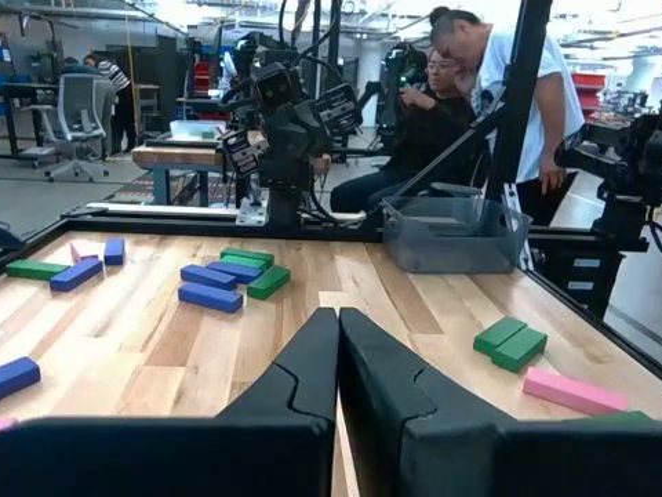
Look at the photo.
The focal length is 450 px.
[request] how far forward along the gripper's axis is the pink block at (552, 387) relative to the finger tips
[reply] 8.9 inches in the pointing direction.
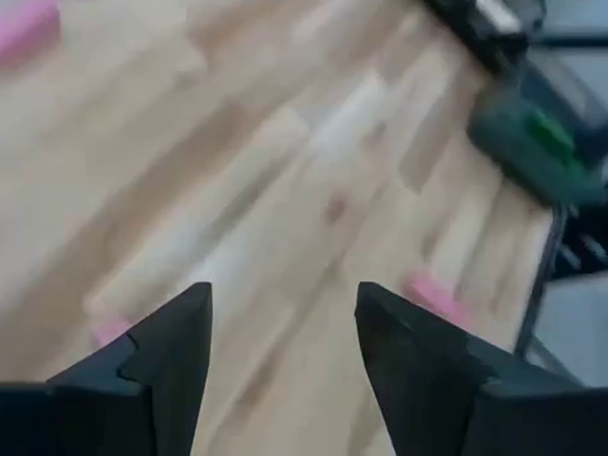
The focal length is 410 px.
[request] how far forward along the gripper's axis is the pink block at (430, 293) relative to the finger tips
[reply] 10.6 inches in the pointing direction.
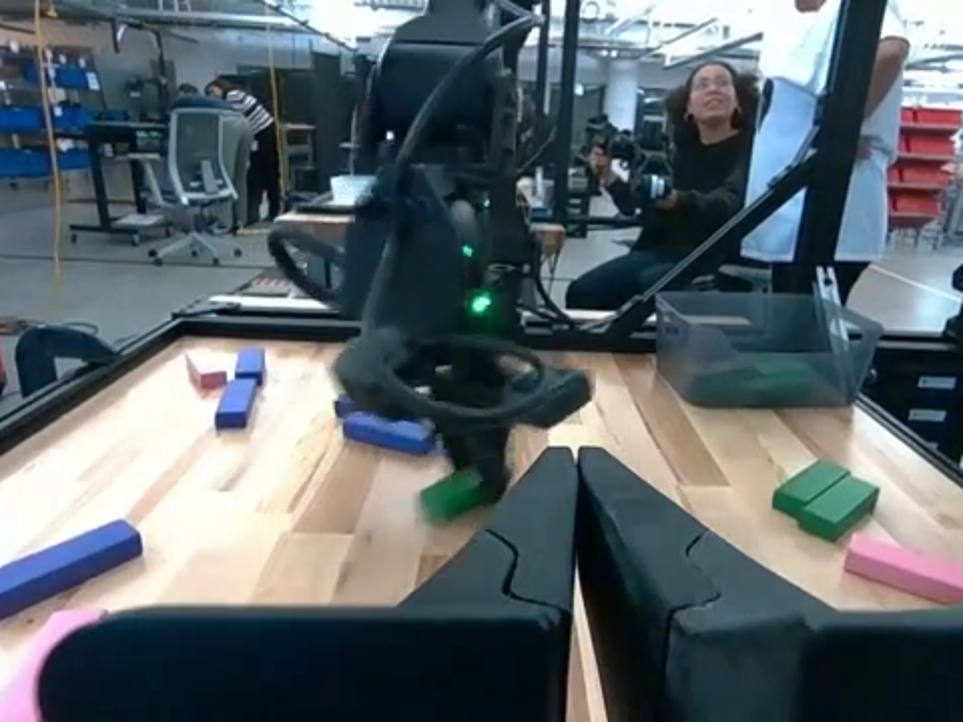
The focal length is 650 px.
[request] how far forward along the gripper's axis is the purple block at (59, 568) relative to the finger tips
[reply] 7.4 inches in the pointing direction.
